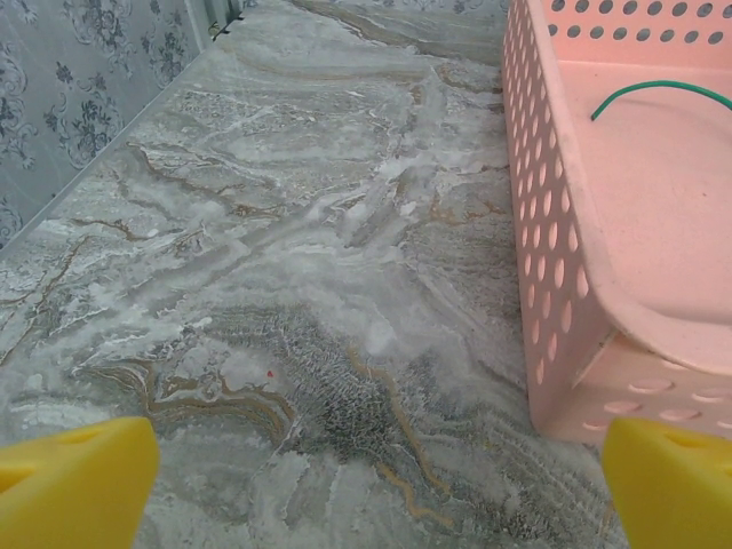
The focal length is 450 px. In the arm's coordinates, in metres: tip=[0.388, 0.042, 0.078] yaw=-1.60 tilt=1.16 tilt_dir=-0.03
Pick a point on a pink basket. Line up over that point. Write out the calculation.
Pink basket: pixel (623, 193)
Where the gripper would land: (377, 516)
Offset right in the image ~ 0.126 m
Offset up in the image ~ 0.145 m
Image right, in the arm's axes = (cos(yaw), sin(yaw)) = (cos(-1.60), sin(-1.60)) = (-0.029, -1.000)
Image up, in the arm's axes = (-sin(yaw), cos(yaw)) = (1.000, -0.029)
Move = offset right * image right + offset up * image up = 0.126 * (-0.029, -1.000) + 0.145 * (1.000, -0.029) = (0.141, -0.130) m
Target = tip + move = (0.388, 0.042) + (0.141, -0.130) = (0.529, -0.088) m
Length of the move = sqrt(0.141**2 + (-0.130)**2) = 0.192 m
Lined up already (within 0.02 m)? 0.192 >= 0.02, so no
